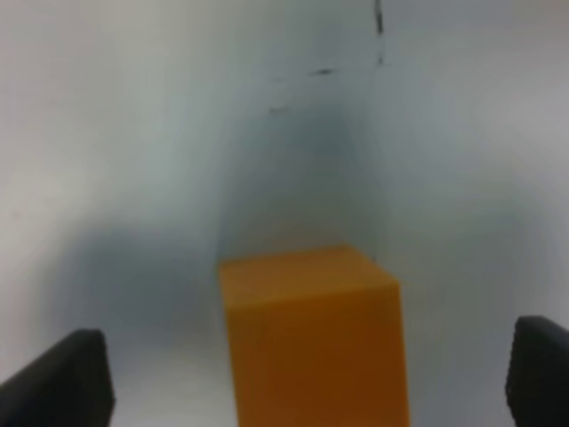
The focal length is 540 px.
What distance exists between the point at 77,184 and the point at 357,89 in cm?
7.8

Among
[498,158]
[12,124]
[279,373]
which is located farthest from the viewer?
[498,158]

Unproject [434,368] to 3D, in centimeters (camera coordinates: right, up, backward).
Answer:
(4.3, -4.5, -16.0)

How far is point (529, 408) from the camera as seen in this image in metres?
0.111

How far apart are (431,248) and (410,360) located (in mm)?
33

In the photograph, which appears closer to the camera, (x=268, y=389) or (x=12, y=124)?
(x=268, y=389)

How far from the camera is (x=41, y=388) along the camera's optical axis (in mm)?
92

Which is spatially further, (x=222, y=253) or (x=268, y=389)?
(x=222, y=253)

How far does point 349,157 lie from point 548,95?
0.060 m

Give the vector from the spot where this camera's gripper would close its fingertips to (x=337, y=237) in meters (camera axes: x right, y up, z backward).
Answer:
(0.012, 0.023, -0.032)

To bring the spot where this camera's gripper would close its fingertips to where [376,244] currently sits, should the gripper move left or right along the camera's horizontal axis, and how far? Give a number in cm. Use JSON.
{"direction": "right", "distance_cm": 2.3}

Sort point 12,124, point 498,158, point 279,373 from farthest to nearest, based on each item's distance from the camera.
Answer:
point 498,158
point 12,124
point 279,373

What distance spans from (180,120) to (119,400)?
7.7cm

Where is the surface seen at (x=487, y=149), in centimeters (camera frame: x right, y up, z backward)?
(5.7, 1.8, -15.5)

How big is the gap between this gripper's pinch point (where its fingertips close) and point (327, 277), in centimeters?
1.7

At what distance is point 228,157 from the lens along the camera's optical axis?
0.144 m

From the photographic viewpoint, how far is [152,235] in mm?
143

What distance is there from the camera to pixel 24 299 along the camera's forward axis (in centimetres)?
14.0

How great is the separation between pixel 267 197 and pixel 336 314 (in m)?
0.044

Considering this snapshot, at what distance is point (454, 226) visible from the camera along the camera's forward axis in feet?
0.512

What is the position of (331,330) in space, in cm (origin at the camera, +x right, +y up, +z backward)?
(0.9, -2.4, -11.4)

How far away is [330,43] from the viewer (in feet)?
0.475

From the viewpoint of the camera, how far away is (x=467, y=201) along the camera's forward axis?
0.512 feet

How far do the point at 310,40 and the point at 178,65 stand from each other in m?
0.035

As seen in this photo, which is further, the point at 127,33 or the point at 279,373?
the point at 127,33

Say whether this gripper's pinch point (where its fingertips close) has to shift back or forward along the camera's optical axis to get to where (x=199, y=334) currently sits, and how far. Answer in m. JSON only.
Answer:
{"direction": "forward", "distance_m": 0.028}

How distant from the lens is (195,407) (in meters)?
0.150
